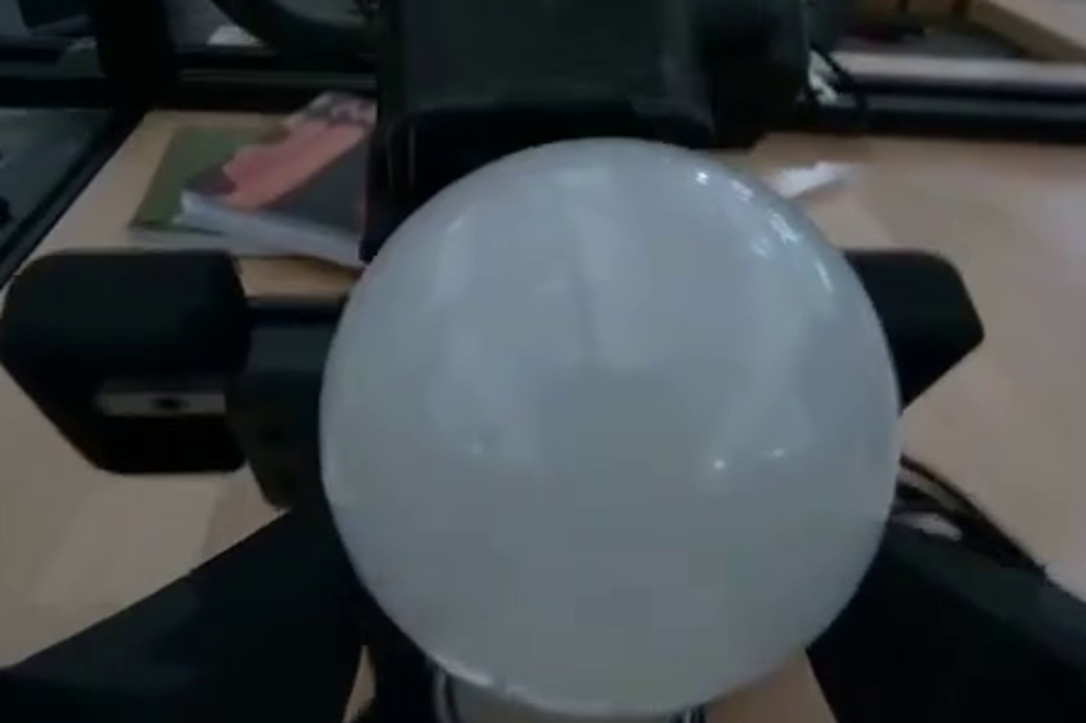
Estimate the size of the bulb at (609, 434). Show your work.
Physical span ≈ 5.3 cm
Edge pixels: (609, 139), (609, 714)
Span in the image = 714 − 139 = 575 px
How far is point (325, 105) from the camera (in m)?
0.45
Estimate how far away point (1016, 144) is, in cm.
52.4
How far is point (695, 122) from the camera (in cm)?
11.6
